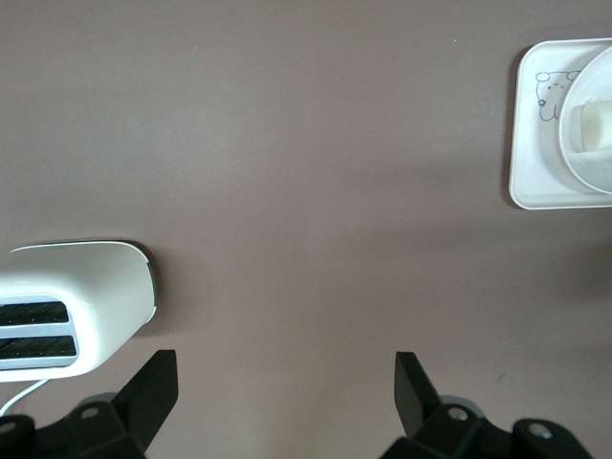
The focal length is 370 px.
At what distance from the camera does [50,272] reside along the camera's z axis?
0.416m

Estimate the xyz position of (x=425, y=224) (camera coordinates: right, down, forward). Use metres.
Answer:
(0.169, -0.014, 0.541)

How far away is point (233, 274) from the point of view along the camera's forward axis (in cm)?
56.2

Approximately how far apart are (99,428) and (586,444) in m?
0.795

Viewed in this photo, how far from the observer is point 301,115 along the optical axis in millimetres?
510

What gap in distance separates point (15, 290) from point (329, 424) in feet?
1.605

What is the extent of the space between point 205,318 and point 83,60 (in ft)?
1.322

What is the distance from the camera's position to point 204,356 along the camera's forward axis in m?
0.594

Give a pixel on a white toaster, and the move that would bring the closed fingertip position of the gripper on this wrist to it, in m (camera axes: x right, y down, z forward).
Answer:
(77, 307), offset (-0.242, 0.019, 0.238)

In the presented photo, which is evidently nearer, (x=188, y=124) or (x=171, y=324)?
(x=188, y=124)

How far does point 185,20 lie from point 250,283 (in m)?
0.373

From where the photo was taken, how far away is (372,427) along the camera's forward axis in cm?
61.8

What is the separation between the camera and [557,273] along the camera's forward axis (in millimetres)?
554

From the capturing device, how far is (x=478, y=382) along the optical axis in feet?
1.958

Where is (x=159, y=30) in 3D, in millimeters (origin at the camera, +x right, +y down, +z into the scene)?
(-199, -270, 488)

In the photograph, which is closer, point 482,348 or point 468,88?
point 468,88

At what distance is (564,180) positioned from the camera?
0.520 m
